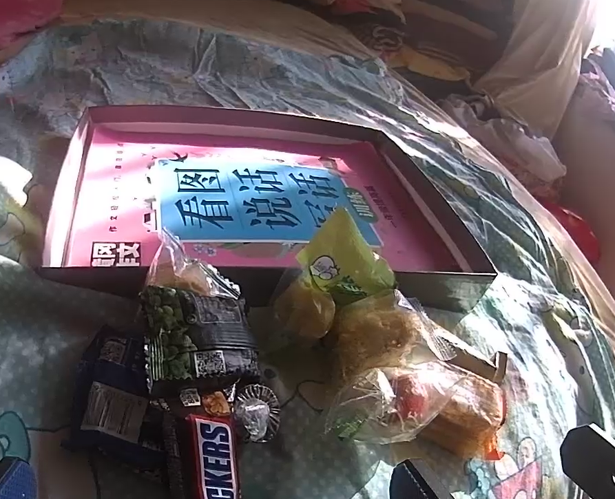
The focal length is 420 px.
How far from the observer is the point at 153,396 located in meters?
0.148

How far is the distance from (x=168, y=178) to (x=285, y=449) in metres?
0.228

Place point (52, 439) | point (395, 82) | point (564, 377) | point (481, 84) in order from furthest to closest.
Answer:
point (481, 84) > point (395, 82) > point (564, 377) > point (52, 439)

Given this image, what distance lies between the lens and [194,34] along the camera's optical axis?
613mm

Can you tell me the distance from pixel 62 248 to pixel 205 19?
0.955m

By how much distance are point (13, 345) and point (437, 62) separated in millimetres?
1855

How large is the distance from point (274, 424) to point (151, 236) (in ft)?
0.497

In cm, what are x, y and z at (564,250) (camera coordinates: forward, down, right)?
(46.6, -1.7, 32.5)

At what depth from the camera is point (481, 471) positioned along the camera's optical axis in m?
0.216

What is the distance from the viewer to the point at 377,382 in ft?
0.588

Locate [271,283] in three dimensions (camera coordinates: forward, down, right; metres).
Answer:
(0.232, 0.019, -0.020)

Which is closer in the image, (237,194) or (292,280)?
(292,280)

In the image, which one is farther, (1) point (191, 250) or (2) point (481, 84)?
(2) point (481, 84)

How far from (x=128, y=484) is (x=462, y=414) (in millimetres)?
179

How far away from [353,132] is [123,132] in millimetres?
229

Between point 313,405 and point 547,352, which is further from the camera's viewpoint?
point 547,352

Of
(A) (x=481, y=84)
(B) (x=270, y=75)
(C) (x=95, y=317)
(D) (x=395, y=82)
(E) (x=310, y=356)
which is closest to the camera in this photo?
(C) (x=95, y=317)

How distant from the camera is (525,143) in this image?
1.327m

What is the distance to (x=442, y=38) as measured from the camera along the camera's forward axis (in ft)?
5.405

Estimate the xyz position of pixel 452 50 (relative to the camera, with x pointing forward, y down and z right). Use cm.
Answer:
(167.4, -89.9, 67.4)

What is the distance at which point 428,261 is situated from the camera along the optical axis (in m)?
0.332

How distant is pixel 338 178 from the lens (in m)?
0.393

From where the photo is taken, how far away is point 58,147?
31.7 cm
